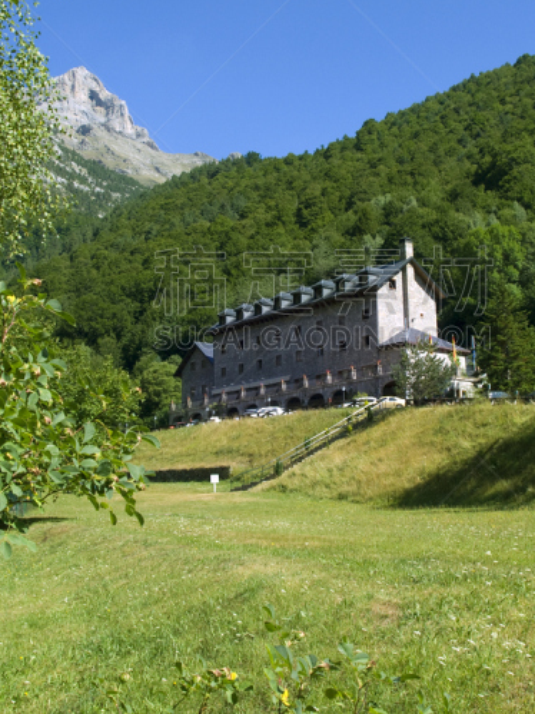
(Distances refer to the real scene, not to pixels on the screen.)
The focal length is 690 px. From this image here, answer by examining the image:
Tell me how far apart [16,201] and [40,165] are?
128 centimetres

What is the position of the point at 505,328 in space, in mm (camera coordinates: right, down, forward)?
(21304, -2562, 60009)

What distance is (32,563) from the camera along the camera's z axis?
18.5 meters

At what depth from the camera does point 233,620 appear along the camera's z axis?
927cm

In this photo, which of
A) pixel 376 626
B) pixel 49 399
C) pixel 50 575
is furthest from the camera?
pixel 50 575

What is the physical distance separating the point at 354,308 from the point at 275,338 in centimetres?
1058

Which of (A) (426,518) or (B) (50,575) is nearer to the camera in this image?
(B) (50,575)

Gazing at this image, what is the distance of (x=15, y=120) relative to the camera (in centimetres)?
1275

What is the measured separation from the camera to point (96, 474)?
3.29 metres

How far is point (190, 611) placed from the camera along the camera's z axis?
402 inches

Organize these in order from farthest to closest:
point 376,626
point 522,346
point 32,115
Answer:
point 522,346 → point 32,115 → point 376,626

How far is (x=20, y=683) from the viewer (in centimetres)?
882

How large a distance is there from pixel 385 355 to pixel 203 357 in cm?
2584

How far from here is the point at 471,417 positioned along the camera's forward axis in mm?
33277

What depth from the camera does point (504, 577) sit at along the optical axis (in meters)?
9.66

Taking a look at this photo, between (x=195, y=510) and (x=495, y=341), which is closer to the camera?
(x=195, y=510)

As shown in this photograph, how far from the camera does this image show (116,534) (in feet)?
66.0

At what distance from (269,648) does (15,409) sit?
147 cm

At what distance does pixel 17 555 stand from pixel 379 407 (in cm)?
2381

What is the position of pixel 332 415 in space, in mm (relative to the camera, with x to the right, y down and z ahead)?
(4395, 3837, 46007)

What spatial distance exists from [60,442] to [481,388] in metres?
51.5

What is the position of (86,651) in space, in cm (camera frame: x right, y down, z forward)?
(-234, 384, 961)

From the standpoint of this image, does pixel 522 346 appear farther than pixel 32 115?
Yes
